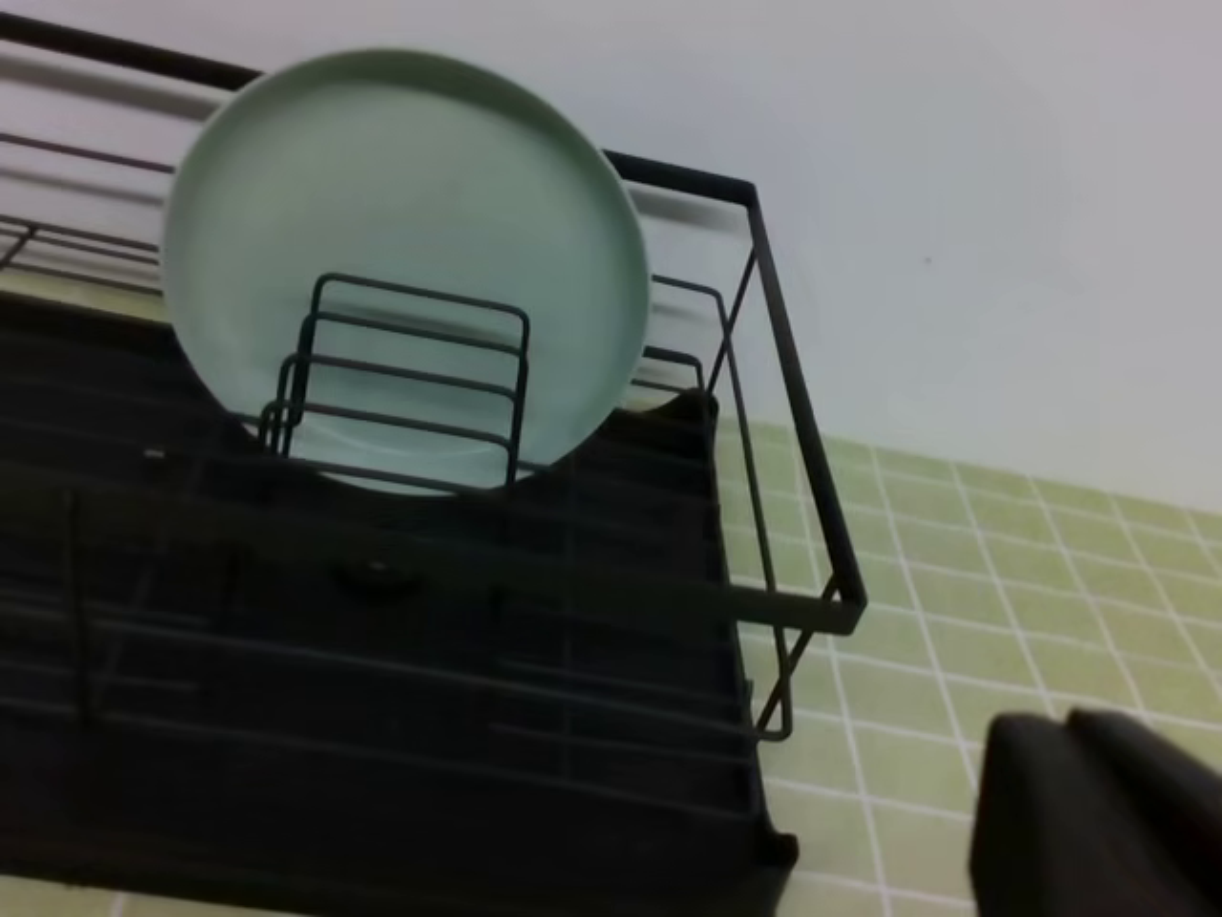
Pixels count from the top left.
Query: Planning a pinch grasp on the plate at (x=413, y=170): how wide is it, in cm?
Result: 20.7 centimetres
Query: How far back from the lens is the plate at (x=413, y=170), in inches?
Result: 20.0 inches
